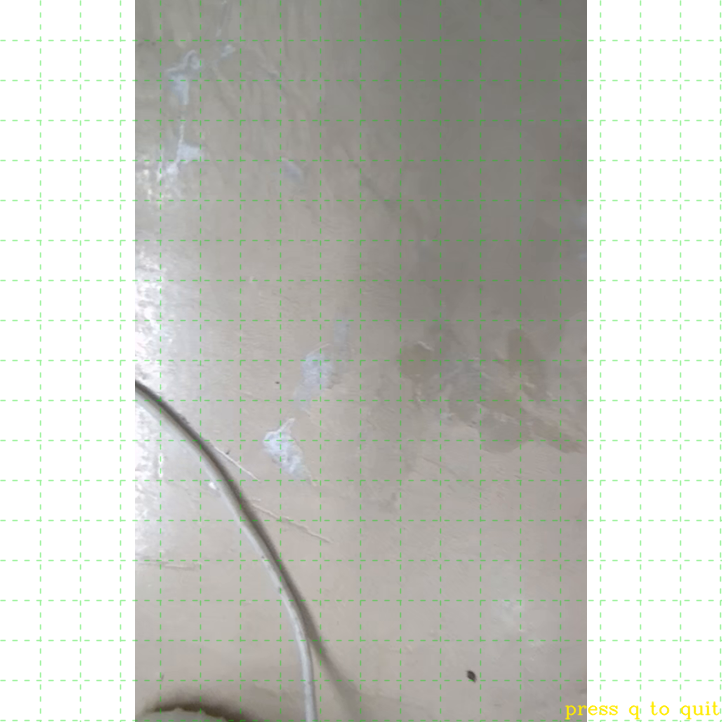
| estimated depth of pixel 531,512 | 19.0 cm |
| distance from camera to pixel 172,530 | 20.3 cm |
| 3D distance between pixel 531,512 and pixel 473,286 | 9.5 cm |
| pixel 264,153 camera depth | 18.2 cm |
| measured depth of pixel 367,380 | 18.9 cm |
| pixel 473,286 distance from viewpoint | 18.2 cm |
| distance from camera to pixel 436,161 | 17.8 cm |
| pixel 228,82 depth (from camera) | 18.0 cm |
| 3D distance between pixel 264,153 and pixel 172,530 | 15.9 cm |
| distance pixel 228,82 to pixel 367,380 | 11.7 cm |
